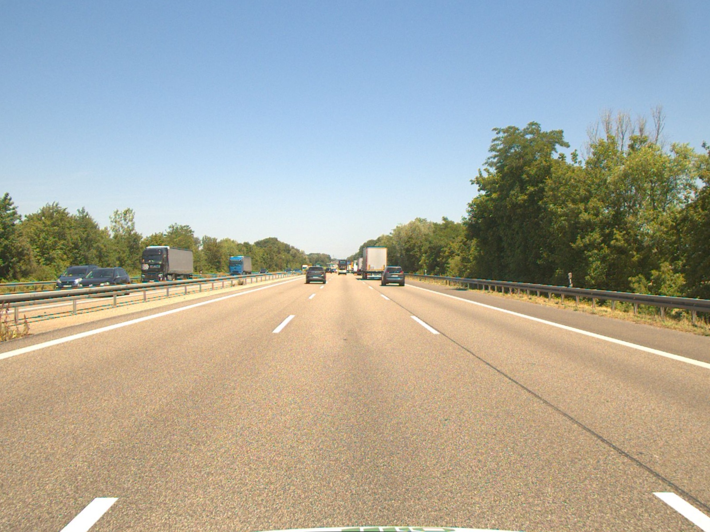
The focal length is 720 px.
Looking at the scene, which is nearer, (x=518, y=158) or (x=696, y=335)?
(x=696, y=335)

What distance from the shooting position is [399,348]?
1351 cm

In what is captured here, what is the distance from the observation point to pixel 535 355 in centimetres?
1258

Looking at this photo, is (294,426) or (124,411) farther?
(124,411)

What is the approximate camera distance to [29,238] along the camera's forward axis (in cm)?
7852

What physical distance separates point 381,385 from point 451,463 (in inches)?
149

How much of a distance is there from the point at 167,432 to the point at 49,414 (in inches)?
63.2

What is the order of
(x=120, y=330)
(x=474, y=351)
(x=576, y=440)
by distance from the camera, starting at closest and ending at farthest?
1. (x=576, y=440)
2. (x=474, y=351)
3. (x=120, y=330)

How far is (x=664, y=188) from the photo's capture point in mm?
38157

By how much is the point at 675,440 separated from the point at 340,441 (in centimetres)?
302

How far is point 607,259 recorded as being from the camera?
128ft

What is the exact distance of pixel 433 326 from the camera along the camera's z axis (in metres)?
18.6

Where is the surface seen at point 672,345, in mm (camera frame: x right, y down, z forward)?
(6542, 1557, 14694)

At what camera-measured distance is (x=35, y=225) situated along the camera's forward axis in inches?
3100

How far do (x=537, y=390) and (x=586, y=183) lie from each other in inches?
1298

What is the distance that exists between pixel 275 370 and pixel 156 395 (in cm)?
234

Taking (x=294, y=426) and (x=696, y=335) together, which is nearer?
(x=294, y=426)

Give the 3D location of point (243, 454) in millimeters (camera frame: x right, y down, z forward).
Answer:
(-904, 1463, 5834)

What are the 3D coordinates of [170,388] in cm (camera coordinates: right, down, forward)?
(-229, 145, 891)

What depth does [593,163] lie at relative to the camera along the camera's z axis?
1745 inches

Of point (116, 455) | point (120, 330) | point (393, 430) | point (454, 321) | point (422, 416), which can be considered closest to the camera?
point (116, 455)

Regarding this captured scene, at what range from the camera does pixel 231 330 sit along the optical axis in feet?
55.7

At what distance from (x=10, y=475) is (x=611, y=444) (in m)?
4.83
